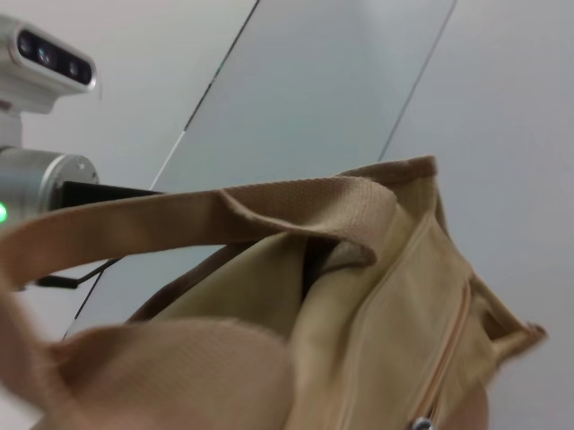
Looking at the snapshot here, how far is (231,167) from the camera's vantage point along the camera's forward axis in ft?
2.984

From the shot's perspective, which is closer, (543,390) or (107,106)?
(543,390)

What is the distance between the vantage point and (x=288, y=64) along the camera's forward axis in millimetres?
956

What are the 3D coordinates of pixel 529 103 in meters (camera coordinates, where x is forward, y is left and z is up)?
(0.689, -0.297, 0.142)

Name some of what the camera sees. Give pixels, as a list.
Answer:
- webbing handle [225, 210]

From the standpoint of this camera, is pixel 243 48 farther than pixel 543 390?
Yes

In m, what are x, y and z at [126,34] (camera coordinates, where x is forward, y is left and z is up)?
(0.897, 0.272, 0.298)

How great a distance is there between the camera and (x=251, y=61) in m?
1.002

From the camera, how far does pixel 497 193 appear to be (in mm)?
646

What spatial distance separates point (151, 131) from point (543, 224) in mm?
658

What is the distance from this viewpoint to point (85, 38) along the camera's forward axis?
854mm

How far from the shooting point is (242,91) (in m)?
0.979

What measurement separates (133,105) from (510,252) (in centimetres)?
65.0

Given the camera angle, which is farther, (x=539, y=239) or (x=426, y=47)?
(x=426, y=47)

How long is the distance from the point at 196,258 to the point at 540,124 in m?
0.531

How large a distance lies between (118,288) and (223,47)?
48.5cm

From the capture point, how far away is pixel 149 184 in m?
0.985

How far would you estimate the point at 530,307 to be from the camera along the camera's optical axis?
22.28 inches
